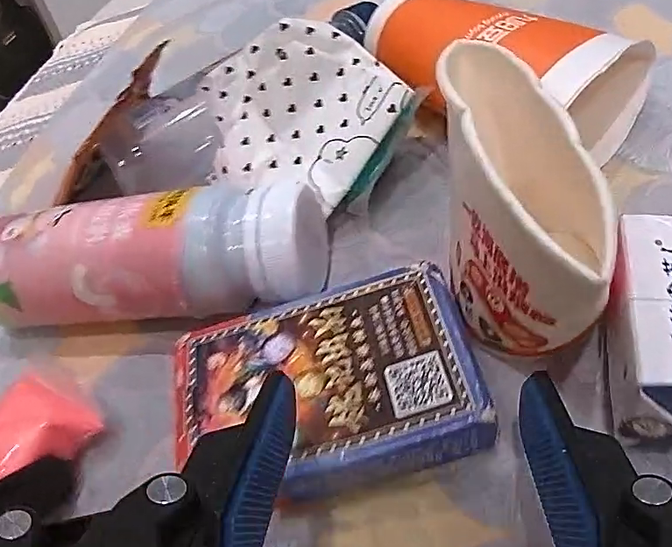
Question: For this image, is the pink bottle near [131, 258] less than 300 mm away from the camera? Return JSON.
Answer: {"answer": true}

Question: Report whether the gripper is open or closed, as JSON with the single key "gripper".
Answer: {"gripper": "open"}

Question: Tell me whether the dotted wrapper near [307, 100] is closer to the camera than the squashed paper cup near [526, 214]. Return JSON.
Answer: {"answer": false}

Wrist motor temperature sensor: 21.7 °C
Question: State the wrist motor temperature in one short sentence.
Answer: The wrist motor temperature is 21.7 °C.

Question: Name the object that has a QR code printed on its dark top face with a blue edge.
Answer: a small card box

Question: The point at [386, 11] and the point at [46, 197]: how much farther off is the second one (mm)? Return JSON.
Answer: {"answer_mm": 76}

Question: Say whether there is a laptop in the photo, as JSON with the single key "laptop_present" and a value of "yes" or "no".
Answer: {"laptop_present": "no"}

